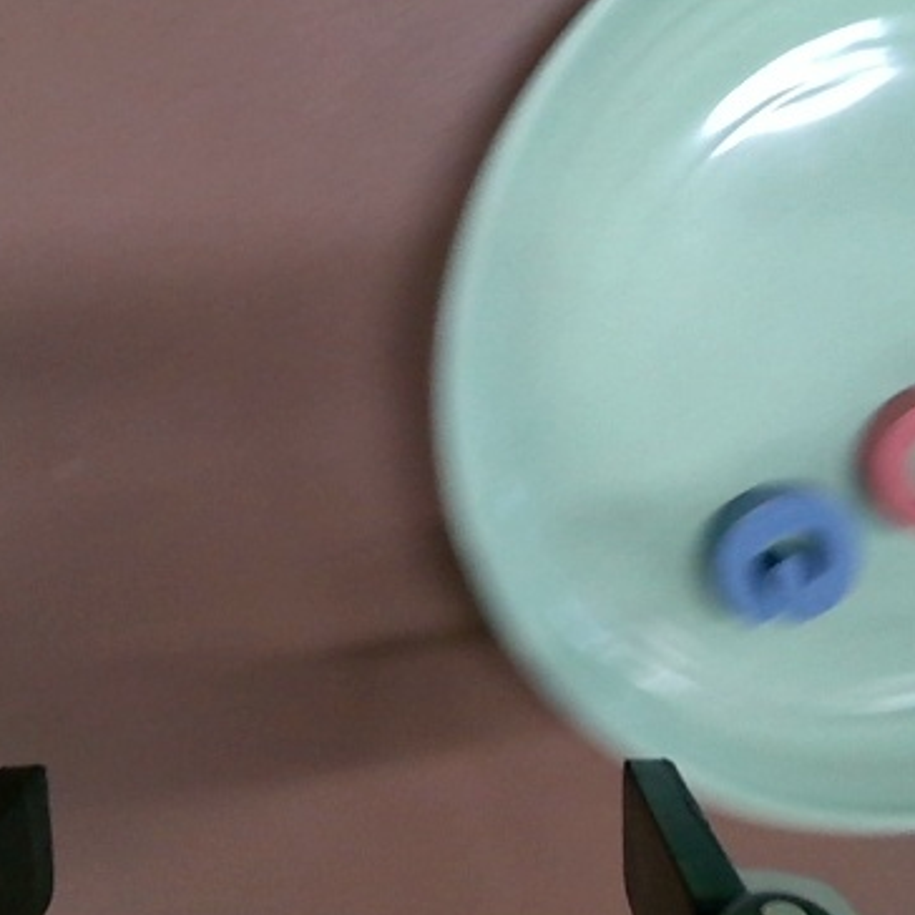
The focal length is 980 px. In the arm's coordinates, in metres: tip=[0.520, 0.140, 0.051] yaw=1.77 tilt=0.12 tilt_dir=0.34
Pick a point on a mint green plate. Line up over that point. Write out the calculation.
Mint green plate: at (860, 144)
Going straight down, the gripper lands at: (344, 632)
Gap right in the picture ~ 0.106 m
Gap up in the picture ~ 0.104 m
Picture right, in the arm's axes = (cos(yaw), sin(yaw)) = (cos(1.77), sin(1.77)) = (-0.198, 0.980)
Picture up, in the arm's axes = (-sin(yaw), cos(yaw)) = (-0.980, -0.198)
Move = gap right * picture right + gap up * picture up = 0.106 * (-0.198, 0.980) + 0.104 * (-0.980, -0.198) = (-0.123, 0.083) m
New position = tip + move = (0.520, 0.140) + (-0.123, 0.083) = (0.397, 0.223) m
Length of the move = sqrt((-0.123)**2 + 0.083**2) = 0.148 m
Already lined up (within 0.02 m)? 0.148 >= 0.02, so no
